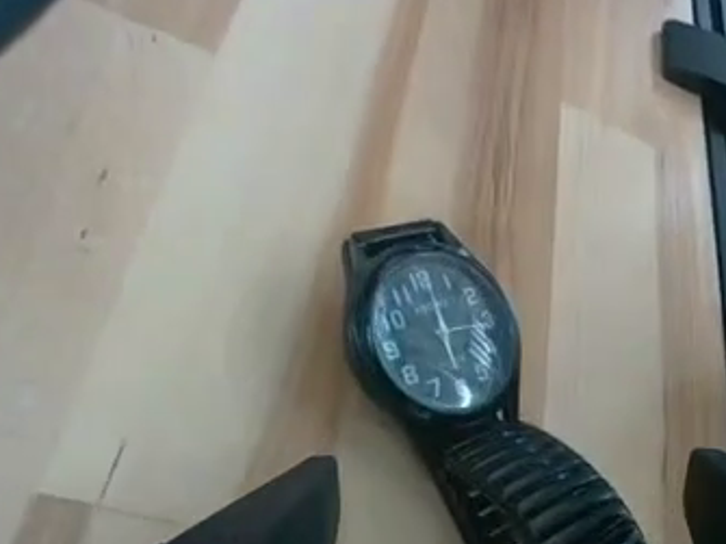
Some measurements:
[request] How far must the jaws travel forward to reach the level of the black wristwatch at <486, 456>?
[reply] 0.013 m
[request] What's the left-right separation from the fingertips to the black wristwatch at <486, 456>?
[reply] left by 0.005 m
